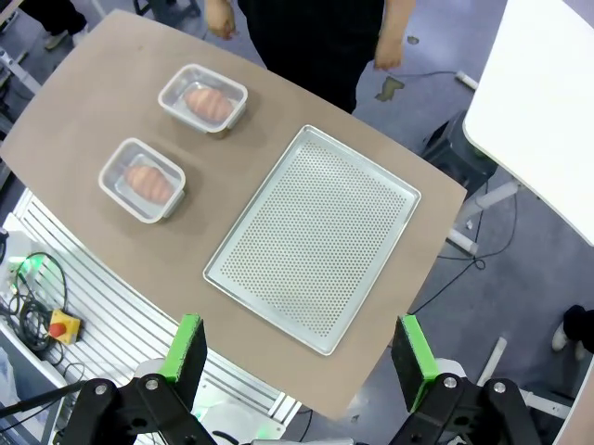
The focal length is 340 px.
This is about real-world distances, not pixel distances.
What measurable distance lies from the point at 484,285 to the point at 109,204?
1.704 m

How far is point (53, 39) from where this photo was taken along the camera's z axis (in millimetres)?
1778

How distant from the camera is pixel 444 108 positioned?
5.827 feet

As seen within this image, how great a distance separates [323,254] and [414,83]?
5.203 ft

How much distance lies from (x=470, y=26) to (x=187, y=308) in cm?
259.5

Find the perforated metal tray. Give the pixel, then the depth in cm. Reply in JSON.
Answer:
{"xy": [311, 236], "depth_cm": 69.3}

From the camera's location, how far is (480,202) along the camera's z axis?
1.150m

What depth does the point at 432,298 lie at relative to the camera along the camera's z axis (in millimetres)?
1551

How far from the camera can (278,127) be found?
740mm

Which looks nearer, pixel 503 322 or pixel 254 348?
pixel 254 348

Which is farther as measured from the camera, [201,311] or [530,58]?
[530,58]

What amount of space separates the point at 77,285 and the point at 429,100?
194.4cm

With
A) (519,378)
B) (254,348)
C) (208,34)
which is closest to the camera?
(254,348)

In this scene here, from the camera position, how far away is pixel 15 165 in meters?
0.707

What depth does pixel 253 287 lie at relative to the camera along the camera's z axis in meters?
0.670

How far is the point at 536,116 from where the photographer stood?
78.3 cm

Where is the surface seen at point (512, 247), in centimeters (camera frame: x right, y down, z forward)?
(120.6, 10.7, 161.2)

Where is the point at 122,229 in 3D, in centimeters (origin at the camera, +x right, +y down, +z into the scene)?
(-39.5, 0.1, 68.4)
